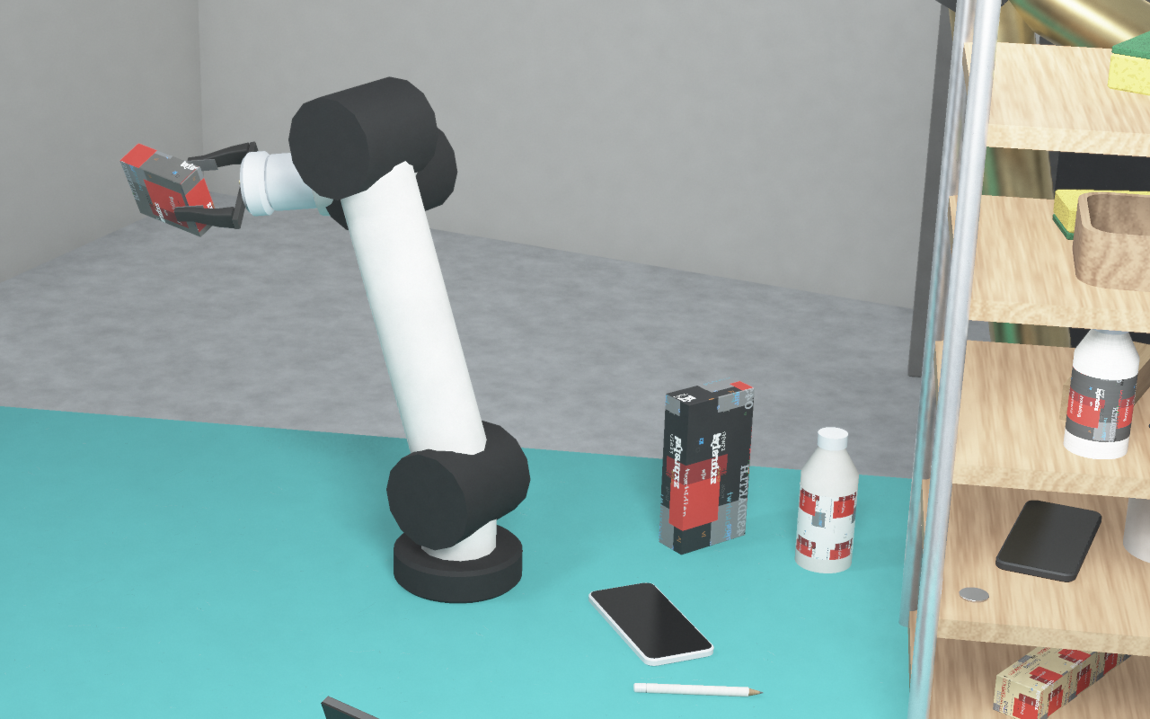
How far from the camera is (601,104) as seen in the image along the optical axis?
16.530ft

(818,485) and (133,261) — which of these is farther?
(133,261)

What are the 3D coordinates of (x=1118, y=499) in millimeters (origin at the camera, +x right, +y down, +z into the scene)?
(505, 130, 2004)

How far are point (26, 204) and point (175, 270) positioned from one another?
36.5 cm

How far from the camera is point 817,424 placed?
422.8 cm

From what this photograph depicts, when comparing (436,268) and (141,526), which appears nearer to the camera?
(436,268)

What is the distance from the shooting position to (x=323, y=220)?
5370mm

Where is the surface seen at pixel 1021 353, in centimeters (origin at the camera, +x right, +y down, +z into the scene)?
(40.5, -0.5, 195.9)

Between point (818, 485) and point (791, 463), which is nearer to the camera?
point (818, 485)

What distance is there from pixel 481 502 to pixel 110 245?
10.651 feet

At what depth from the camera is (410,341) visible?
2.065 meters

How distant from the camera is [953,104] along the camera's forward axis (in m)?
1.905

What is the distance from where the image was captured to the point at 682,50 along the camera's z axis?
193.40 inches

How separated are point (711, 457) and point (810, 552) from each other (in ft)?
0.456

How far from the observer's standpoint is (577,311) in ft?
15.750

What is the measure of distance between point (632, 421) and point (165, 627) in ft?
7.316

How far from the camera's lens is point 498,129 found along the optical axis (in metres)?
5.171
